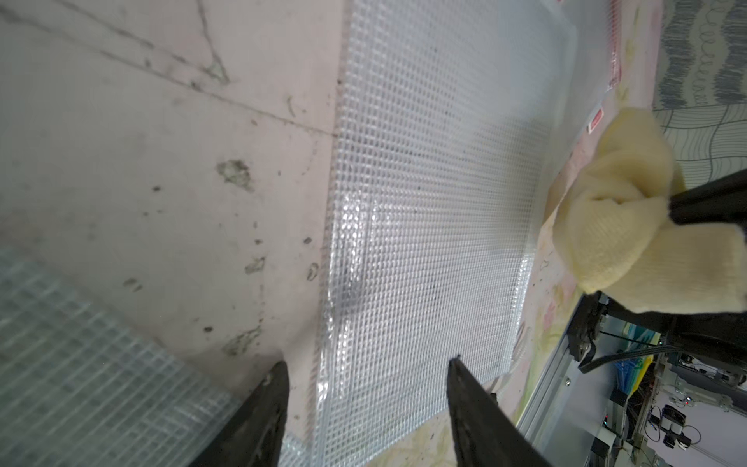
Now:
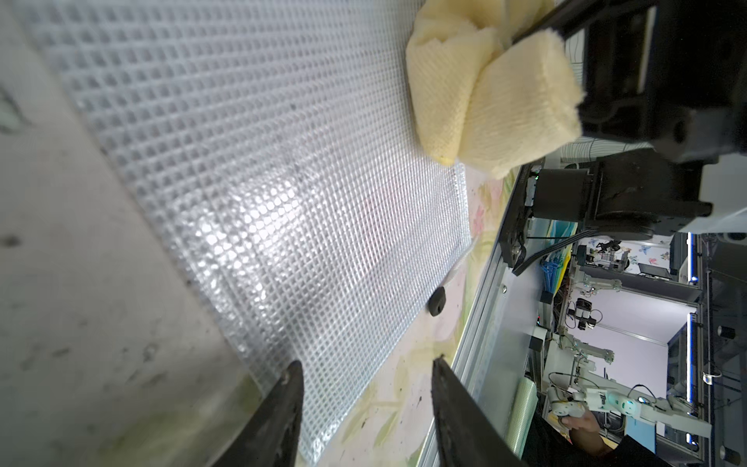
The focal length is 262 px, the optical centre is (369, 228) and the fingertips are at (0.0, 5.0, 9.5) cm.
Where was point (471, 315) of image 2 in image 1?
[531, 401]
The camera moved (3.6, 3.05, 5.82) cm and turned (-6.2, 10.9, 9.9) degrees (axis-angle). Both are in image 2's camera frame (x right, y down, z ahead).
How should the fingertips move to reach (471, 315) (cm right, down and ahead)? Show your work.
In image 1: (531, 401)
Lens distortion: small, but non-square pixels can throw off triangulation
Depth ~ 26.6 cm
Right of the camera ~ 10.4 cm
Down from the camera ~ 8.4 cm
From the fingertips = (right, down, depth) - fingertips = (10.4, 8.4, 26.6) - (0.0, 5.0, 9.5) = (10.4, 3.4, 17.1) cm
Is that point where the fingertips would close? no
